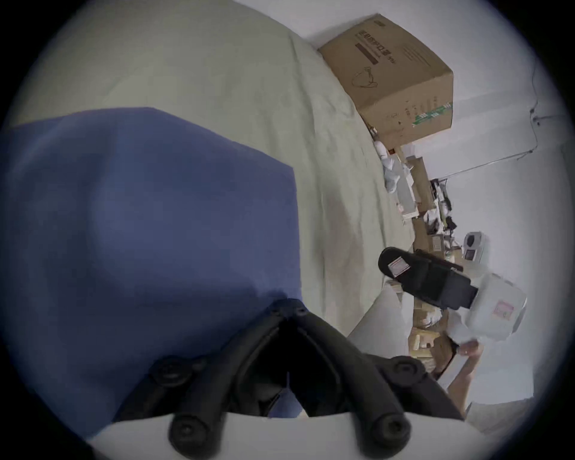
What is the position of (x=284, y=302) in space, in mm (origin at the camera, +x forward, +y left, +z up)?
(103, 2, -46)

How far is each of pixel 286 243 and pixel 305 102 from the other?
0.775 feet

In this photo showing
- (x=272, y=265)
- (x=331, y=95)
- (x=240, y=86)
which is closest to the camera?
(x=272, y=265)

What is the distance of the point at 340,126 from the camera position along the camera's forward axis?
30.1cm

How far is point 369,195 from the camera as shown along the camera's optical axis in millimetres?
302

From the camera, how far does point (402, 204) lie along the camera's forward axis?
60.7 centimetres

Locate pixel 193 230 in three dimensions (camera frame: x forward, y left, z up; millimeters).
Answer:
(83, 51, 0)

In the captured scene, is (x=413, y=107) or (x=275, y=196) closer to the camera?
(x=275, y=196)

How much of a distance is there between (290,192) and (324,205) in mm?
52

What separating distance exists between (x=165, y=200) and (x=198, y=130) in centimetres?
6.0

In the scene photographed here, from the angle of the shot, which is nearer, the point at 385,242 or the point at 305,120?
the point at 305,120

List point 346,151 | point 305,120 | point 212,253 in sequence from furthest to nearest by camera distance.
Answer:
point 346,151 → point 305,120 → point 212,253

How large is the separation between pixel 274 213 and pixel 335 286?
0.103 m

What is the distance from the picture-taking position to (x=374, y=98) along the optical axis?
495 mm

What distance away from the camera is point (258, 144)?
5.33 inches

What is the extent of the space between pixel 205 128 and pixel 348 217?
189 mm

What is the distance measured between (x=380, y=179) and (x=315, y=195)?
37.8 cm

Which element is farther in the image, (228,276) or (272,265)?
(272,265)

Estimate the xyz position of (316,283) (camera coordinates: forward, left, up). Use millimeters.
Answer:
(148, -26, -48)

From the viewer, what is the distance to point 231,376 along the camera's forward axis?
0.141ft

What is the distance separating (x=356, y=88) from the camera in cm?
53.4

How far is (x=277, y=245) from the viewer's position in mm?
122

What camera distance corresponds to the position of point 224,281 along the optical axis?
8.9 cm
